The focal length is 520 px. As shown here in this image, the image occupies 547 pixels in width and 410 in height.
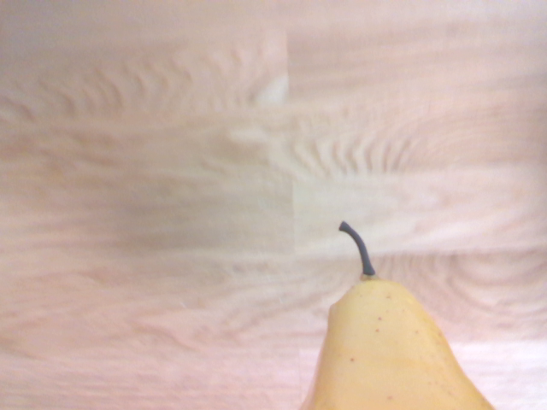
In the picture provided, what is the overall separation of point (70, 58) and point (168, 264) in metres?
0.149

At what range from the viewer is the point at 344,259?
0.328 metres

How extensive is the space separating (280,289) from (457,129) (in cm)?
14.8

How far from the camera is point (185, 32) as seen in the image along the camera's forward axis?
1.100ft

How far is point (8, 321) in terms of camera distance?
359 millimetres

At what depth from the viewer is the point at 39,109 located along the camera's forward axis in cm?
34.7

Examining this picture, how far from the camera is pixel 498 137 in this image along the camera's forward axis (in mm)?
314

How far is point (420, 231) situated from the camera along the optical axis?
0.312m

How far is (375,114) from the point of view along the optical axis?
12.75 inches

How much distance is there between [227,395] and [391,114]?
0.689 ft

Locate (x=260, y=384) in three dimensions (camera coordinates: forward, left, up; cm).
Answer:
(34.3, 0.9, -12.2)

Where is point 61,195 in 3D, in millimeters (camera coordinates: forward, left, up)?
(353, 144, 3)

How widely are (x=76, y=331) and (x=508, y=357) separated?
0.281 m

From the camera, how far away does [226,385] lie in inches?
13.45
